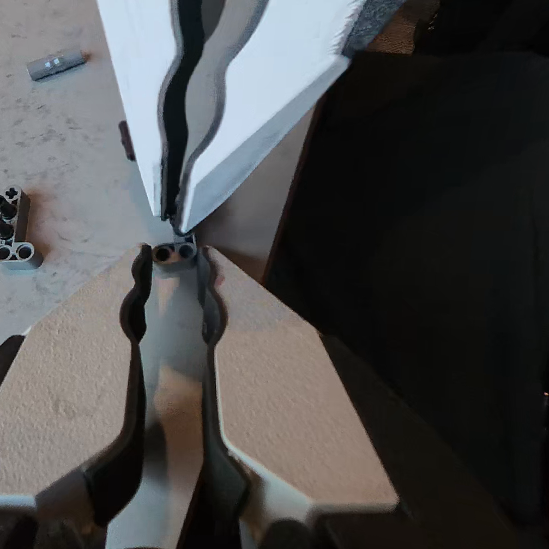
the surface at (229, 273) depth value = 116 mm.
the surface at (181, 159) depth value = 127 mm.
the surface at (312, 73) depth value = 103 mm.
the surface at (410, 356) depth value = 246 mm.
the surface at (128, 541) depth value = 119 mm.
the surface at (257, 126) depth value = 110 mm.
